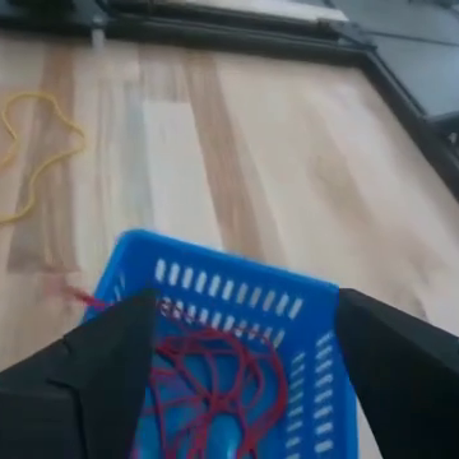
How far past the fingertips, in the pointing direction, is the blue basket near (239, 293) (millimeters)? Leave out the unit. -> 89
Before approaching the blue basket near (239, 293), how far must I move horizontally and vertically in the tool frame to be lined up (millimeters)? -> right by 5, down by 47
